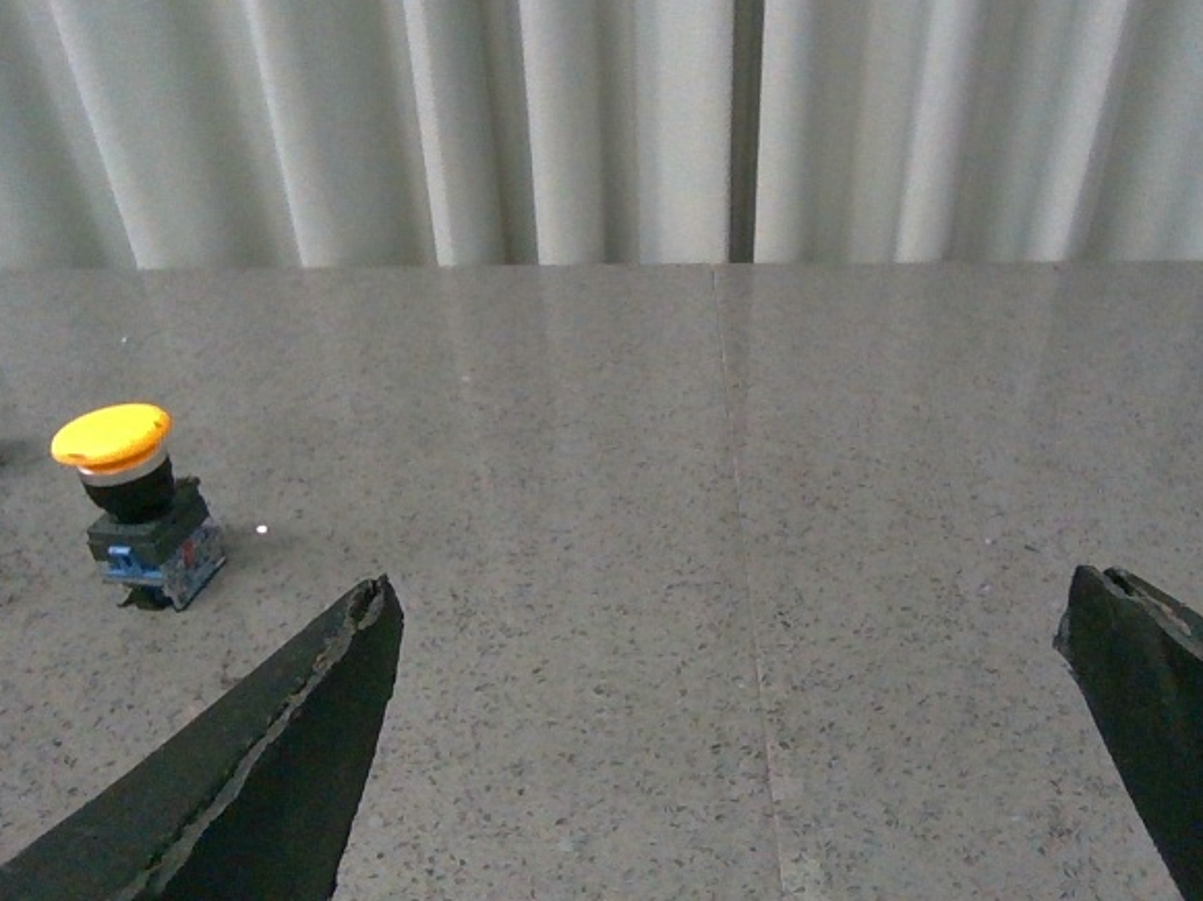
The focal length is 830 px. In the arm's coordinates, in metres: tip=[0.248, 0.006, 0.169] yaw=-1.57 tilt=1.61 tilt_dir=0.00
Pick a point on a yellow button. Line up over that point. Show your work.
Yellow button: at (108, 440)
Spot straight below the gripper: below the picture
Gap right in the picture ≈ -0.205 m
Gap up in the picture ≈ 0.182 m
Picture right, in the arm's axes = (cos(yaw), sin(yaw)) = (cos(-1.57), sin(-1.57)) = (0.001, -1.000)
Picture up, in the arm's axes = (-sin(yaw), cos(yaw)) = (1.000, 0.001)
Move = gap right · picture right + gap up · picture up = -0.205 · (0.001, -1.000) + 0.182 · (1.000, 0.001) = (0.182, 0.205) m
Target = tip + move = (0.248, 0.006) + (0.182, 0.205) = (0.430, 0.211) m
Distance to move = √(0.182² + 0.205²) = 0.274 m
Lined up before the move (within 0.02 m)? 0.274 ≥ 0.02, so no
